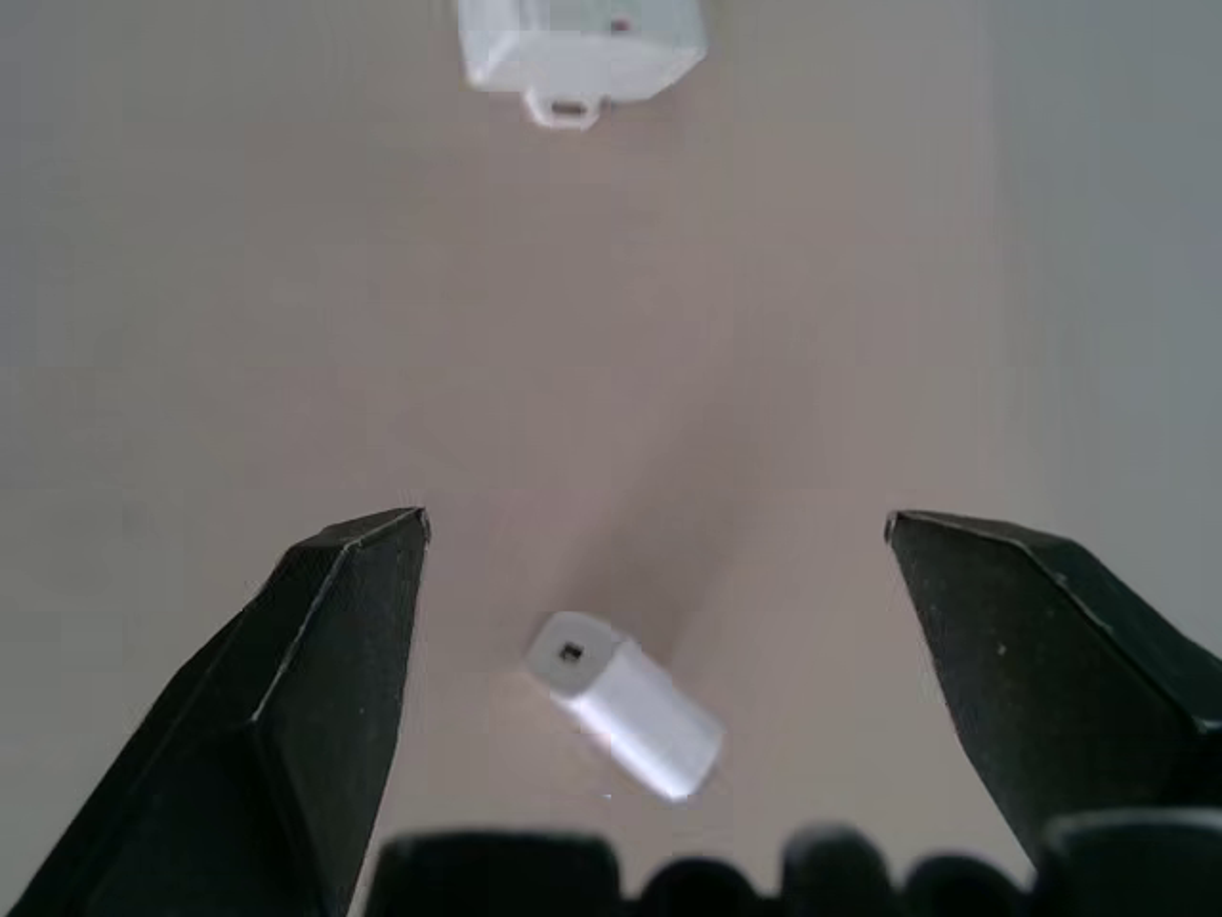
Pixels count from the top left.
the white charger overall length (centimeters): 6.7
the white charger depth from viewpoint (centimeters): 21.1
